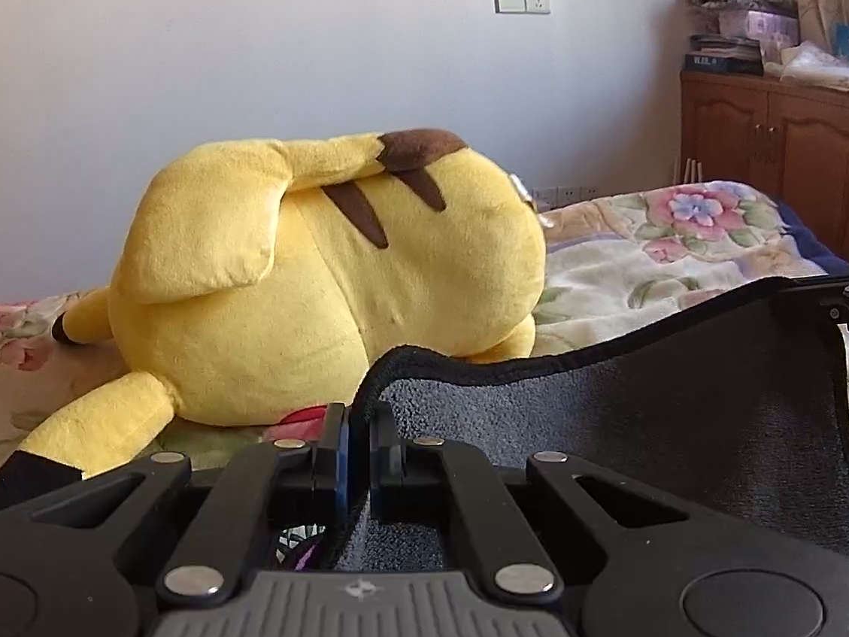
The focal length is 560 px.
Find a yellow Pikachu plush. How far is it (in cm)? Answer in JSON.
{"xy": [328, 285], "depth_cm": 43.3}
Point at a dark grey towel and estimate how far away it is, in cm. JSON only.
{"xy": [622, 443], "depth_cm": 18.3}
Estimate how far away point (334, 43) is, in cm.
130.8
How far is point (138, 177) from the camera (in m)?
1.339
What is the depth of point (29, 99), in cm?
119.8
